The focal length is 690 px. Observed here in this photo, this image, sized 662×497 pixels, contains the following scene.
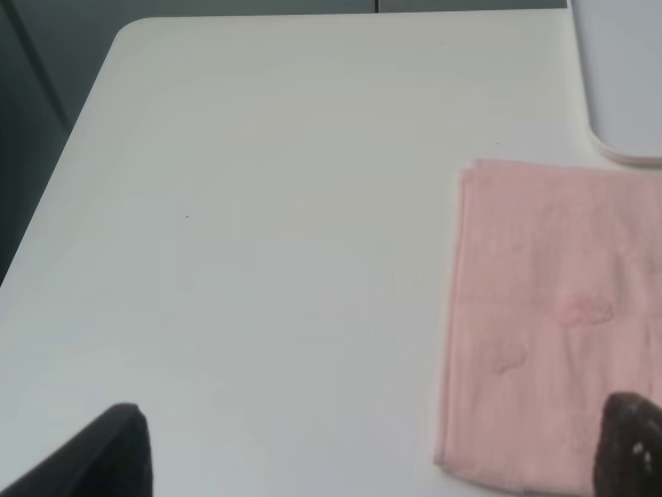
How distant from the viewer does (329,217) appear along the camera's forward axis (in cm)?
50.3

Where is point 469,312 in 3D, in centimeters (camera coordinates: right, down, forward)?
(8.7, 4.0, 43.9)

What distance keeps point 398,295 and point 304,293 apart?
62 mm

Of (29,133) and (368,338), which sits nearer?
(368,338)

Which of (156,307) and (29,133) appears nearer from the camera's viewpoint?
(156,307)

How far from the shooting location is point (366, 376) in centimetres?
41.9

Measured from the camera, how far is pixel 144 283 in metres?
0.47

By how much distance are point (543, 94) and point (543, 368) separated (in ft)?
0.86

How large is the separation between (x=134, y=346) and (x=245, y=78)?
10.97 inches

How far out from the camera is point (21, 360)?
17.44 inches

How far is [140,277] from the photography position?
0.48 meters

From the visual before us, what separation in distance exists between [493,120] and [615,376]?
0.781ft

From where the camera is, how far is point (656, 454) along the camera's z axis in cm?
9.1

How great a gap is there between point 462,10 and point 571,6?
0.13m

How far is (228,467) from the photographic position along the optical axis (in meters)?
0.39

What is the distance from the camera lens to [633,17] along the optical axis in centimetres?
62.6

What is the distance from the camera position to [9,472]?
39.5 cm

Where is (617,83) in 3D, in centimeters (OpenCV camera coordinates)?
(23.4, -13.4, 56.9)

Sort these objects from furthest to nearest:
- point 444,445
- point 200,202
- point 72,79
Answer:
1. point 72,79
2. point 200,202
3. point 444,445

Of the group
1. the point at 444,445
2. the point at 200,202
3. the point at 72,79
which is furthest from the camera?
the point at 72,79

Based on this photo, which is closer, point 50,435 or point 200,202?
point 50,435

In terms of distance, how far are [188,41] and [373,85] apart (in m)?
0.19

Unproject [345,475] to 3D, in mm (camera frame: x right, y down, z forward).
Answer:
(8, 124, 381)
